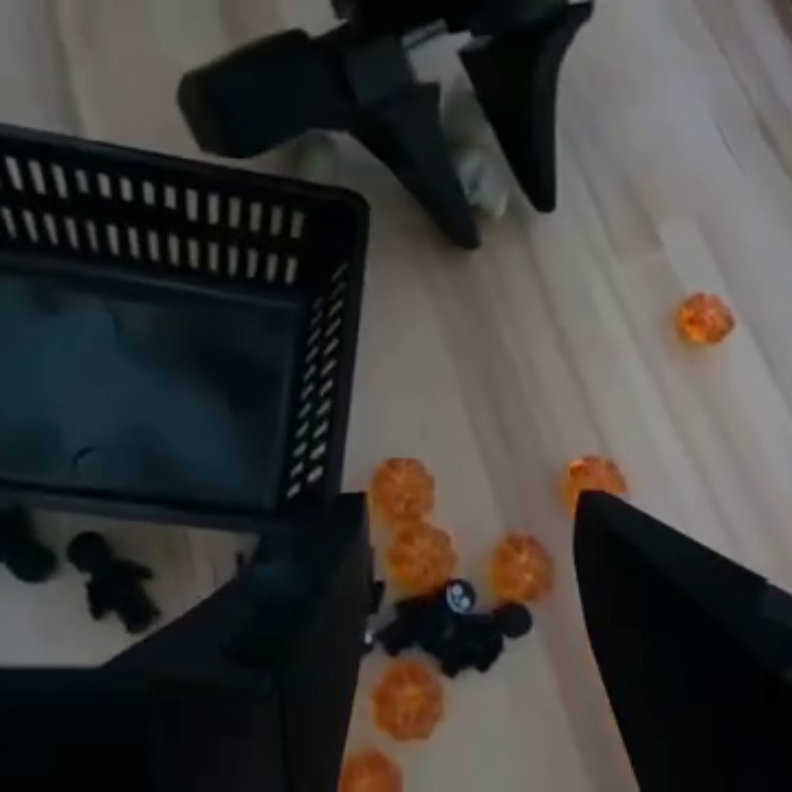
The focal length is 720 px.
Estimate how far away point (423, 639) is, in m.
0.232
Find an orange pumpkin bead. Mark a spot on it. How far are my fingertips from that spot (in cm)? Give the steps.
Where the fingertips would meet: at (472, 522), depth ≈ 10.9 cm
Orange pumpkin bead: at (522, 570), depth ≈ 24.9 cm
Ahead = object depth - fingertip depth = 24.9 - 10.9 = 14.0 cm
Right of the fingertips ≈ 3.1 cm
Down from the fingertips ≈ 4.1 cm
Total distance = √(ahead² + right² + down²) = √(14.0² + 3.1² + 4.1²) = 14.9 cm
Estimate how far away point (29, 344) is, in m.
0.243
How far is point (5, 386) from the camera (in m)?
0.237
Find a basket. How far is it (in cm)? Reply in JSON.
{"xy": [49, 331], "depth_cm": 24.6}
